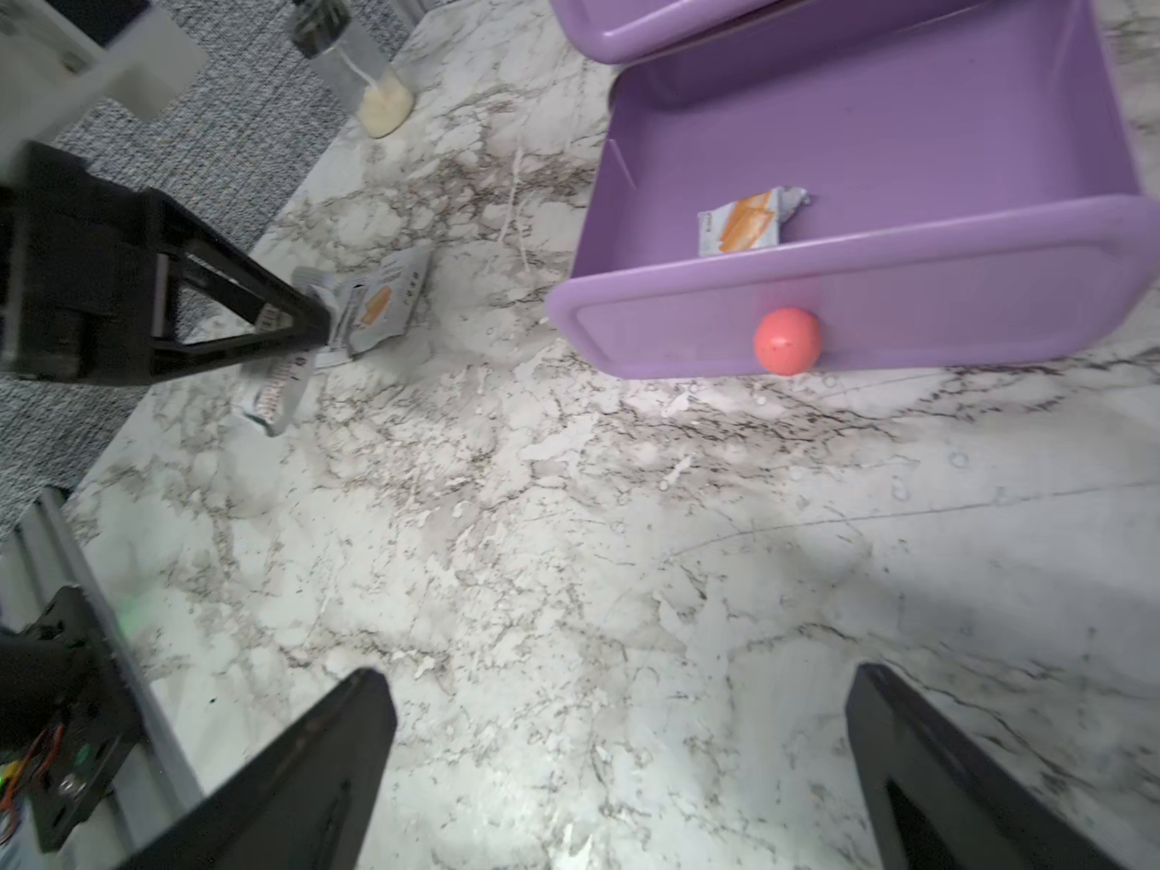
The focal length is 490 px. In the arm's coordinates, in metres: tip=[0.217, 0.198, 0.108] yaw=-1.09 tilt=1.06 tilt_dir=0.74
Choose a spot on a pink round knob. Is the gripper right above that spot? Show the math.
Pink round knob: at (788, 333)
Going straight down, the gripper lands at: (735, 718)
Offset right in the image ≈ 0.043 m
Offset up in the image ≈ 0.111 m
Image right, in the arm's axes = (cos(yaw), sin(yaw)) = (cos(-1.09), sin(-1.09)) = (0.462, -0.887)
Image up, in the arm's axes = (-sin(yaw), cos(yaw)) = (0.887, 0.462)
Move = offset right × image right + offset up × image up = 0.043 × (0.462, -0.887) + 0.111 × (0.887, 0.462) = (0.118, 0.013) m
Goal = tip + move = (0.217, 0.198) + (0.118, 0.013) = (0.335, 0.211) m
Distance to move = √(0.118² + 0.013²) = 0.119 m
Lined up (within 0.02 m)? 0.119 ≥ 0.02, so no
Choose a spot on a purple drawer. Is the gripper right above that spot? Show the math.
Purple drawer: at (981, 240)
Going straight down, the gripper lands at: (735, 718)
Offset right in the image ≈ 0.097 m
Offset up in the image ≈ 0.105 m
Image right, in the arm's axes = (cos(yaw), sin(yaw)) = (cos(-1.09), sin(-1.09)) = (0.462, -0.887)
Image up, in the arm's axes = (-sin(yaw), cos(yaw)) = (0.887, 0.462)
Move = offset right × image right + offset up × image up = 0.097 × (0.462, -0.887) + 0.105 × (0.887, 0.462) = (0.138, -0.038) m
Goal = tip + move = (0.217, 0.198) + (0.138, -0.038) = (0.355, 0.160) m
Distance to move = √(0.138² + (-0.038)²) = 0.143 m
Lined up (within 0.02 m)? 0.143 ≥ 0.02, so no
